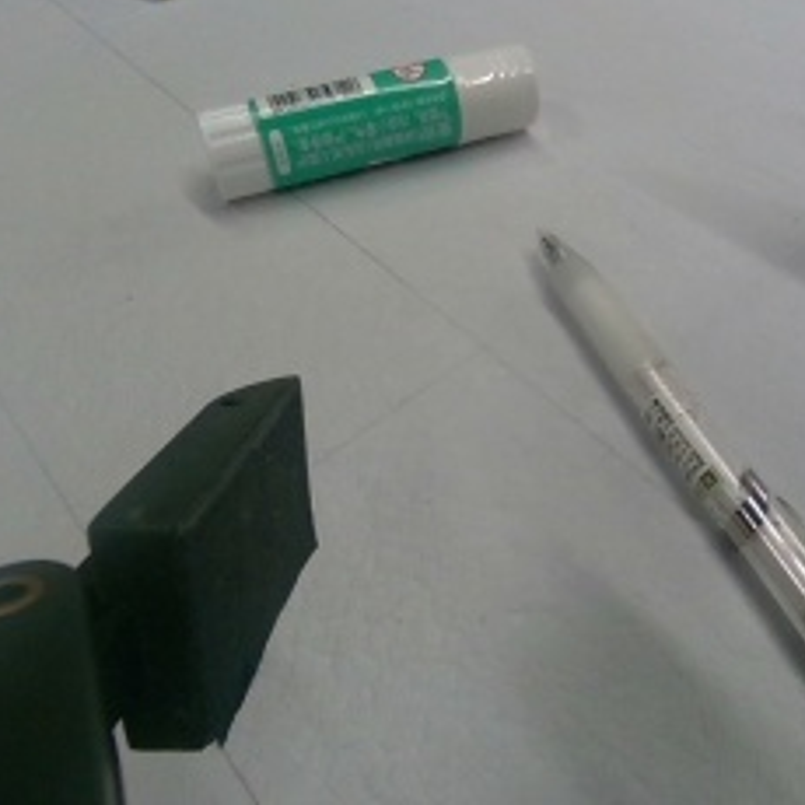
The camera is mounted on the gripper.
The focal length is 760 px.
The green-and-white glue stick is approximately 2.4cm in width.
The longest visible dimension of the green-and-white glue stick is 9.8cm.
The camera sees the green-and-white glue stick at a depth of 21.1cm.
